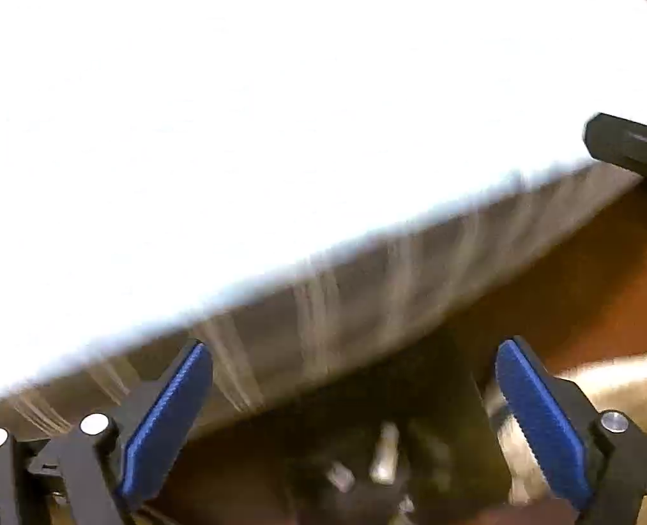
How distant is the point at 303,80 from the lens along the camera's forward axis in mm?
121

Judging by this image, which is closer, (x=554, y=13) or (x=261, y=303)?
(x=261, y=303)

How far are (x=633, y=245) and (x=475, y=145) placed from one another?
0.94 metres

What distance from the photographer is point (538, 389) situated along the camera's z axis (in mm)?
78

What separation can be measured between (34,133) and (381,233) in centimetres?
12.6

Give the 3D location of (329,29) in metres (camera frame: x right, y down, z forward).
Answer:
(0.001, -0.090, 0.133)

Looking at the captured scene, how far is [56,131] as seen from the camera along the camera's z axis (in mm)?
98

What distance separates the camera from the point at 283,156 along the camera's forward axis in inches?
4.65

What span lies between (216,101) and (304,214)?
46 millimetres

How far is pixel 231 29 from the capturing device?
12.9cm

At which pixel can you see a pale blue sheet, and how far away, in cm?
(228, 112), 11.1 cm

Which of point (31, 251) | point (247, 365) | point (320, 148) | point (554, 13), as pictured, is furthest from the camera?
point (554, 13)

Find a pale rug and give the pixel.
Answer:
(643,387)

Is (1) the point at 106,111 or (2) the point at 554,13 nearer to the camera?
(1) the point at 106,111

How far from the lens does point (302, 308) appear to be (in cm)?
14.4

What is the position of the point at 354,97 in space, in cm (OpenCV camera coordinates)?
(1.0, -5.6, 12.6)

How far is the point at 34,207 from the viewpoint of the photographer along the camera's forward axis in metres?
0.09

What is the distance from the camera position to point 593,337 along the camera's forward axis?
62.2cm

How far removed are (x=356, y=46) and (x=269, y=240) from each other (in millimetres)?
79
